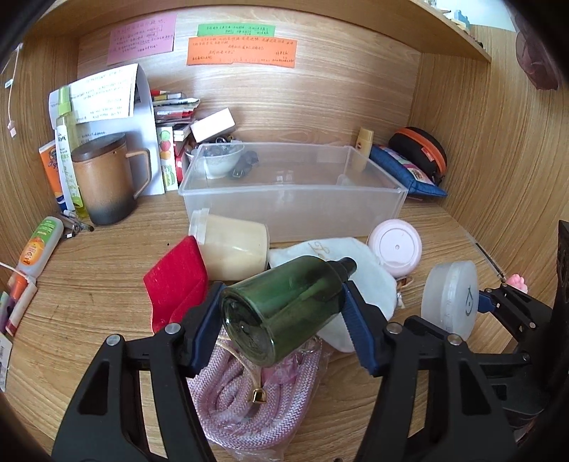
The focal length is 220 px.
Prompt: What's the as-the-crow-flies distance from the brown mug near <103, 178> to the white bowl near <221, 160>? Report lengths in centimetres. Format: JSON
Response: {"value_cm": 18.7}

Prompt: What's the as-the-crow-flies distance from the dark green bottle near <285, 306> to the cream jar near <231, 249>? Report lengths in centimetres. Format: JSON
Response: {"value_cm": 9.9}

Prompt: What's the as-the-crow-flies distance from the red card near <178, 281> to the spot at <303, 391>? Report lengths in centimetres. Format: JSON
Response: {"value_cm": 11.1}

Prompt: What's the as-the-crow-flies distance from the spot at <184, 131> to the spot at <458, 243>? Report lengths in centimetres. Format: JSON
Response: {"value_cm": 49.7}

